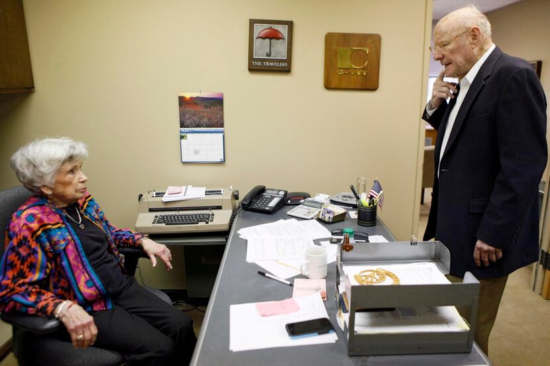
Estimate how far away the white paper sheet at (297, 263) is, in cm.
151.7
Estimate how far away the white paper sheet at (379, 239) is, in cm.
178.7
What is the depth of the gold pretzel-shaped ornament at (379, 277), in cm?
115.1
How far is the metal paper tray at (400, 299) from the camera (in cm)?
95.7
